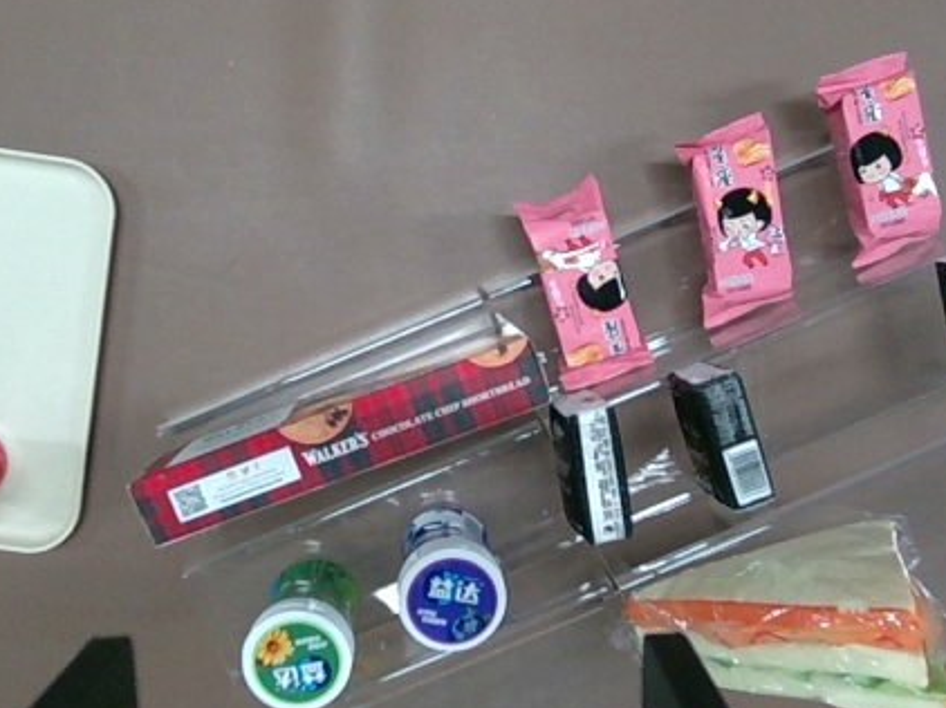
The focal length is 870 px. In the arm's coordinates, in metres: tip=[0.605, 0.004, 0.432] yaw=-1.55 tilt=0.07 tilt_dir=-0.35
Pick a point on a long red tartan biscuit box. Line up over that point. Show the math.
Long red tartan biscuit box: at (341, 442)
Where the gripper would land: (424, 402)
Offset right in the image ~ -0.046 m
Offset up in the image ~ -0.021 m
Image right, in the arm's axes = (cos(yaw), sin(yaw)) = (cos(-1.55), sin(-1.55)) = (0.021, -1.000)
Image up, in the arm's axes = (-sin(yaw), cos(yaw)) = (1.000, 0.021)
Move = offset right * image right + offset up * image up = -0.046 * (0.021, -1.000) + (-0.021) * (1.000, 0.021) = (-0.022, 0.046) m
New position = tip + move = (0.605, 0.004) + (-0.022, 0.046) = (0.583, 0.050) m
Distance to move = sqrt((-0.022)**2 + 0.046**2) = 0.051 m
Already lined up (within 0.02 m)? 0.051 >= 0.02, so no
